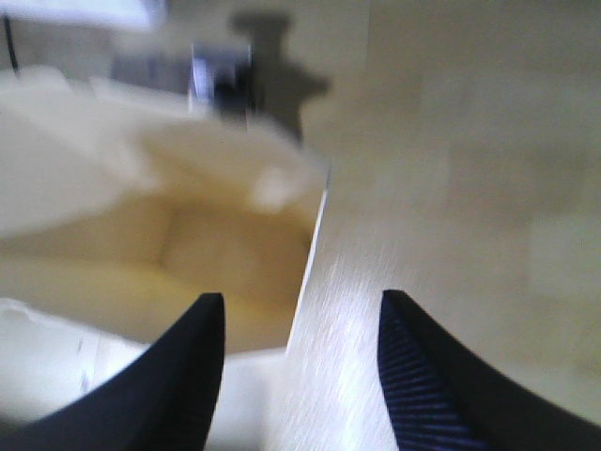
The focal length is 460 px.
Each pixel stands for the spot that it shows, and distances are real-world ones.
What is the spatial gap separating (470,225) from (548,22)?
1.357 ft

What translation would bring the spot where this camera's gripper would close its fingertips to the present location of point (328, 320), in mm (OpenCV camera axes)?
(47, 170, 713)

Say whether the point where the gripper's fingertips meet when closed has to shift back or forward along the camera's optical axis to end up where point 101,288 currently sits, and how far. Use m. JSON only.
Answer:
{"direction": "forward", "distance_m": 0.420}

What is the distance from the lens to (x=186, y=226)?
88.6 centimetres

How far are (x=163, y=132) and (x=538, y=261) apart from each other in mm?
691

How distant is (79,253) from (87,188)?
7.7 cm

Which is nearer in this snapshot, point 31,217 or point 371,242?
point 31,217

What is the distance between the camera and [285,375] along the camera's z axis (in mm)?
828

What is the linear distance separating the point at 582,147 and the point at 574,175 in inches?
2.08

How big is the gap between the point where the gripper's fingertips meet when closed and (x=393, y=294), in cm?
2.9

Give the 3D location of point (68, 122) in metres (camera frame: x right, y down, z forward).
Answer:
(-0.224, -0.084, 0.447)

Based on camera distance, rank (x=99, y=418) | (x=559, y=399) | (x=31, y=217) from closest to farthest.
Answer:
1. (x=99, y=418)
2. (x=31, y=217)
3. (x=559, y=399)

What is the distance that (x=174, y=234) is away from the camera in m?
0.883

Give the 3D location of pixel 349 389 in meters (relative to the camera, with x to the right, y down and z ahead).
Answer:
(0.084, 0.315, 0.815)

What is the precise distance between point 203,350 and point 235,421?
0.800 meters

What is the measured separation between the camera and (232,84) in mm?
845

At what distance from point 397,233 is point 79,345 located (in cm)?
61.8

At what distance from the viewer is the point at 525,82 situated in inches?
34.19

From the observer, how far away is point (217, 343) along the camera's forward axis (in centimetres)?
12.3

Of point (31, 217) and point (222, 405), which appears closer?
point (31, 217)

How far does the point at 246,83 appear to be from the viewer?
2.815 feet

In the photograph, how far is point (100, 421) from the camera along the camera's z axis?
0.076 metres

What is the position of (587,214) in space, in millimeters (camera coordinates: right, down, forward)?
(509, 9, 836)

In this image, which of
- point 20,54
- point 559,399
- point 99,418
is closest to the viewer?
point 99,418

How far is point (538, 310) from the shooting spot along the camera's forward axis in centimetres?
82.3

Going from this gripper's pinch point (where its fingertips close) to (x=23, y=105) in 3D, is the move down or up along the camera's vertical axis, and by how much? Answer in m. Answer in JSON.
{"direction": "up", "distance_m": 0.120}

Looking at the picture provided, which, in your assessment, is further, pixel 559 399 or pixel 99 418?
pixel 559 399
